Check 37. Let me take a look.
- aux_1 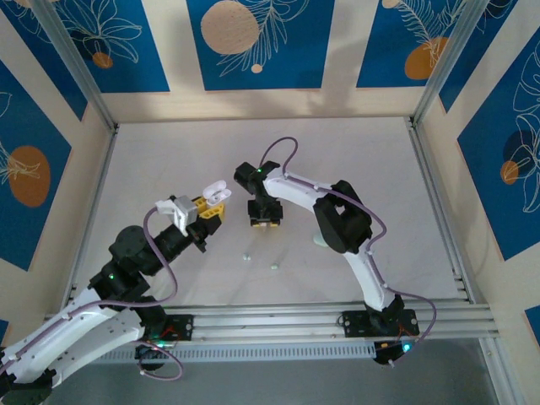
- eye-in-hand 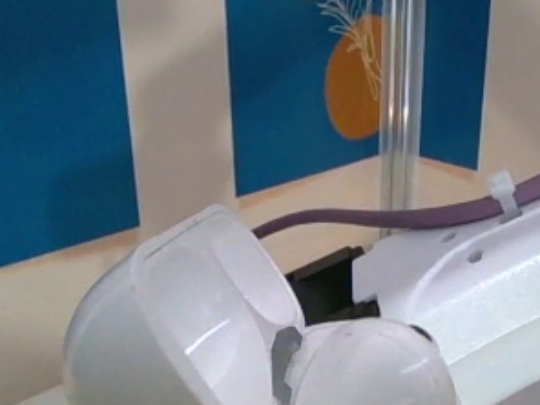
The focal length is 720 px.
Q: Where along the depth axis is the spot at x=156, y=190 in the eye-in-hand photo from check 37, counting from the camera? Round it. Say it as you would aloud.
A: thirty inches
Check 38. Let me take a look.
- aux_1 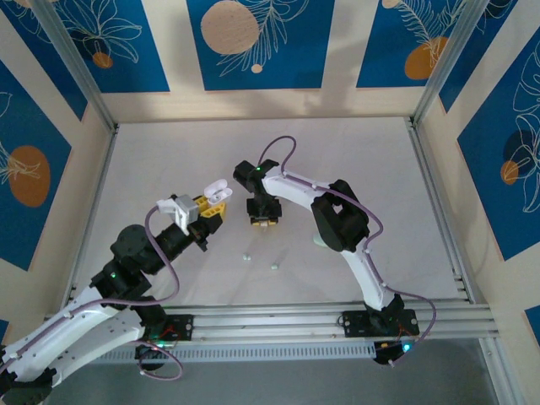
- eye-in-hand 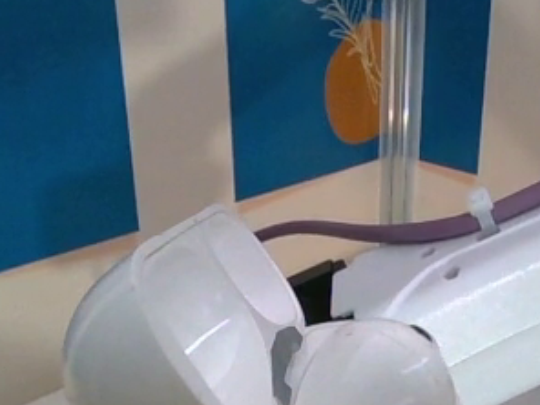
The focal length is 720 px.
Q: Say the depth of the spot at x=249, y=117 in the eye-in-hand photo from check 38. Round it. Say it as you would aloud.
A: thirty-three inches
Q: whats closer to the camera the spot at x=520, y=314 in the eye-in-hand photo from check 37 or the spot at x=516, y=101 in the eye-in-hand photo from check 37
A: the spot at x=520, y=314 in the eye-in-hand photo from check 37
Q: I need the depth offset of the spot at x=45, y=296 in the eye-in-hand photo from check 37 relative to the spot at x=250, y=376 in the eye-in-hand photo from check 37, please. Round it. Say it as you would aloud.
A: twenty-six inches
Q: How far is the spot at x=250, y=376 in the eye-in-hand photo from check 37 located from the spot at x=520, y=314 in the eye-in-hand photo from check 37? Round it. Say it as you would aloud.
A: seven inches
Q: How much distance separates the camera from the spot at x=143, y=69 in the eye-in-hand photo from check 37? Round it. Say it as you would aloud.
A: twenty-nine inches
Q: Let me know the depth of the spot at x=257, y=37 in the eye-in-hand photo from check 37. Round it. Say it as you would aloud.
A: thirty-two inches
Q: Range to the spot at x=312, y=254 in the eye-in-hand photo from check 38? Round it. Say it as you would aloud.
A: thirty-seven inches
